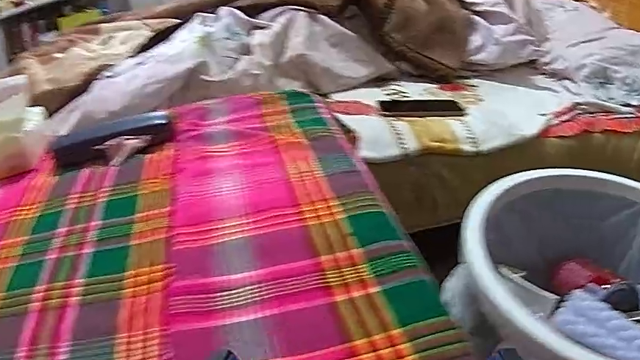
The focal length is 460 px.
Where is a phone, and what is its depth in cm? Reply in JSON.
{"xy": [419, 105], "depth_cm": 81.1}
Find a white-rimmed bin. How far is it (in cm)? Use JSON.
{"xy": [530, 221], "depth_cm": 37.0}
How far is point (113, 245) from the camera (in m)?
0.300
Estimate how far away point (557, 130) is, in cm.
76.4
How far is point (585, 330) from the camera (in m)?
0.264
